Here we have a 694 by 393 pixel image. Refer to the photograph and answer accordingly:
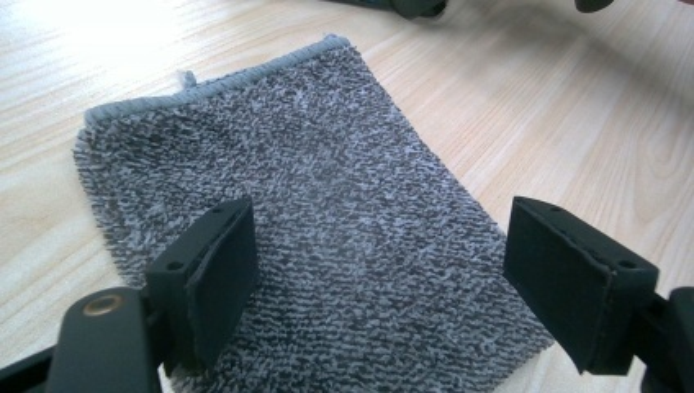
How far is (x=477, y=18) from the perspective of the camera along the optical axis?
23.7cm

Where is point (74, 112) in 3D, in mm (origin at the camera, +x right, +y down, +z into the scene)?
(-108, -33, 139)

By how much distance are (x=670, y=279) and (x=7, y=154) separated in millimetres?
279

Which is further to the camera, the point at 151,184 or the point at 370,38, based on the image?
the point at 370,38

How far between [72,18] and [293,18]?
104 mm

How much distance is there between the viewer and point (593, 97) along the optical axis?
8.74 inches

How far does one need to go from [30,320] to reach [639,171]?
0.277 meters

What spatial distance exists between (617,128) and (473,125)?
100 mm

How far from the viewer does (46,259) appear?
0.112 m

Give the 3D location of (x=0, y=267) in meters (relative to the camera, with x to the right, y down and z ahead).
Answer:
(-0.106, 0.022, 0.108)

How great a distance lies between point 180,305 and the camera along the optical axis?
6.2 centimetres

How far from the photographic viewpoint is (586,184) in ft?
0.599

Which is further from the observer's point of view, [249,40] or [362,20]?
[362,20]

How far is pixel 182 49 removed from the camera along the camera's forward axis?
16.7cm

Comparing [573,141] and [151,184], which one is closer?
[151,184]

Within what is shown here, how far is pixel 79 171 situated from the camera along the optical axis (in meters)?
0.114

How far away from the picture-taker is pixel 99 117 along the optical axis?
0.109 meters
